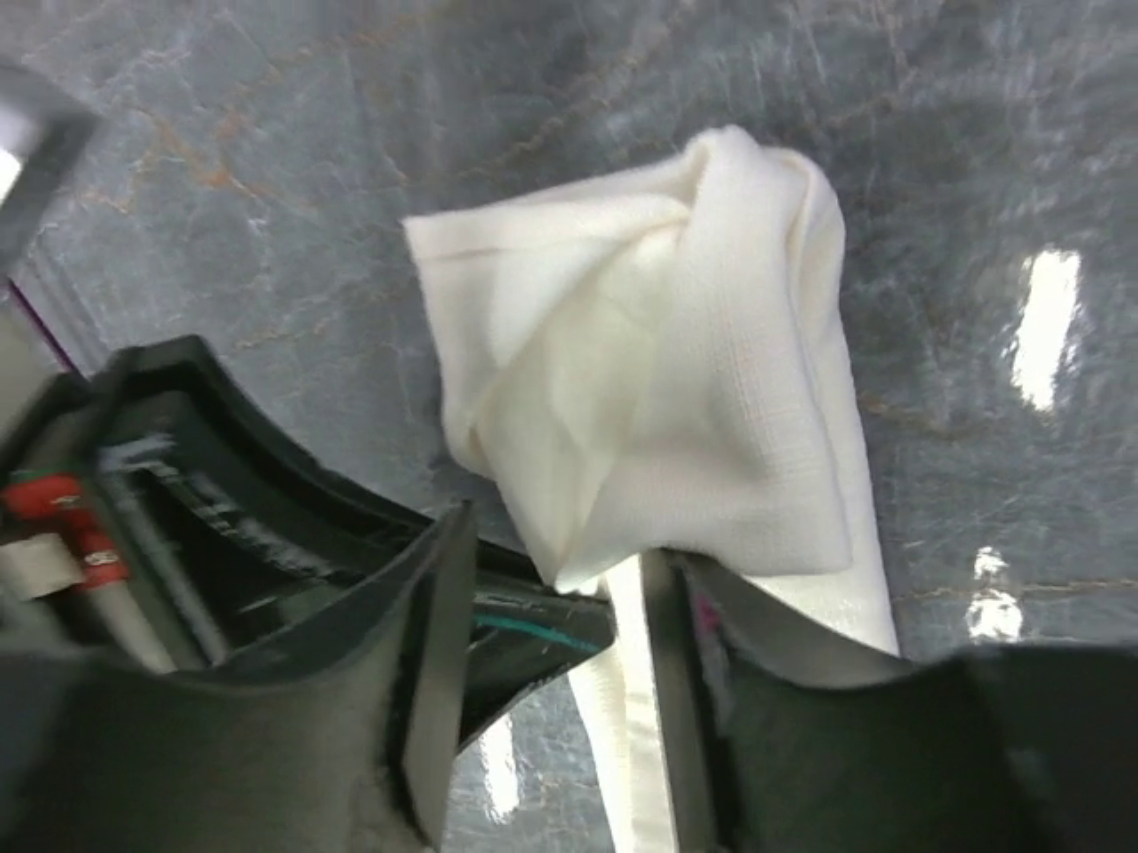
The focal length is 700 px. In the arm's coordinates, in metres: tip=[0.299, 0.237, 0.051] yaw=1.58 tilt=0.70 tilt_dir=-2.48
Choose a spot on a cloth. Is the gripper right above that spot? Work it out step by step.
Cloth: at (637, 324)
Where the gripper would land: (572, 510)
Gap right in the picture ≈ 0.014 m
Gap up in the picture ≈ 0.043 m
Picture right, in the arm's axes = (cos(yaw), sin(yaw)) = (cos(1.58), sin(1.58)) = (-0.009, 1.000)
Picture up, in the arm's axes = (-sin(yaw), cos(yaw)) = (-1.000, -0.009)
Move = gap right × picture right + gap up × picture up = 0.014 × (-0.009, 1.000) + 0.043 × (-1.000, -0.009) = (-0.043, 0.014) m
New position = tip + move = (0.299, 0.237) + (-0.043, 0.014) = (0.256, 0.251) m
Length of the move = √((-0.043)² + 0.014²) = 0.045 m
Lined up (within 0.02 m)? 0.045 ≥ 0.02, so no
